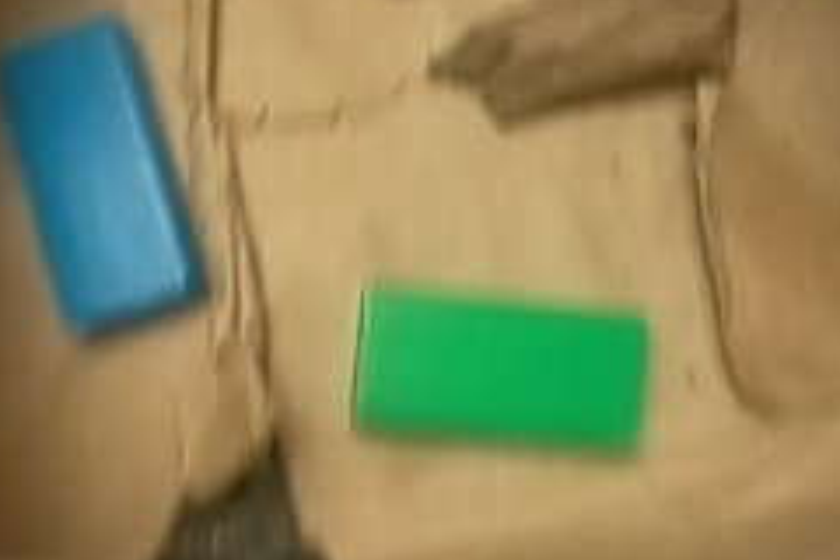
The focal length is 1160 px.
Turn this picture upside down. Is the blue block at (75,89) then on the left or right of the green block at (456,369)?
right
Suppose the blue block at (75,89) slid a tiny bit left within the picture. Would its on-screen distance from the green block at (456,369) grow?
yes
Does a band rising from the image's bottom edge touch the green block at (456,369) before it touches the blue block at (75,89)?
yes
